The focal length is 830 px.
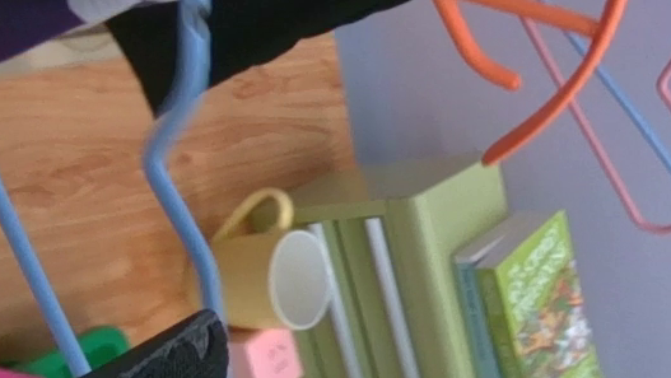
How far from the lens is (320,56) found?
3.031 feet

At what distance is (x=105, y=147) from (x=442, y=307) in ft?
0.994

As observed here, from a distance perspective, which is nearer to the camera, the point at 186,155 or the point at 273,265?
the point at 273,265

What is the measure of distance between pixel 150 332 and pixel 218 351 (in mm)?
563

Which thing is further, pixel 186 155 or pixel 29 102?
pixel 186 155

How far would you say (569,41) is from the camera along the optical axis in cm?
84.7

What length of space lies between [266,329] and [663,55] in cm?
46.8

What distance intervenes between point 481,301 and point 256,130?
27.5cm

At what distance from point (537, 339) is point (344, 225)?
8.07 inches

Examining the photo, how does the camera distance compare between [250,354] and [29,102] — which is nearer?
[29,102]

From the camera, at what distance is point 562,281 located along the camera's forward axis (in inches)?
30.42

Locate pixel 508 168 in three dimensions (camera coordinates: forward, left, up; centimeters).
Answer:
(90.9, -19.5, 2.3)

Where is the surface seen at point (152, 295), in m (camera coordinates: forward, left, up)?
(0.693, 0.144, -0.087)

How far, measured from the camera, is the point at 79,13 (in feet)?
1.185

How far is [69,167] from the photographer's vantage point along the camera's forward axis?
0.644m

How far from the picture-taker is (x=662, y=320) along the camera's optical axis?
2.746 ft

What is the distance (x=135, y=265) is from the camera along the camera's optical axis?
2.238ft

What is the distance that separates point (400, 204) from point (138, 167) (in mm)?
213

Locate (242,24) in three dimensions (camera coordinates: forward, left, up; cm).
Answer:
(44.6, 4.6, 8.5)

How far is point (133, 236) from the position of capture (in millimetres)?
683

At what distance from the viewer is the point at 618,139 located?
836mm
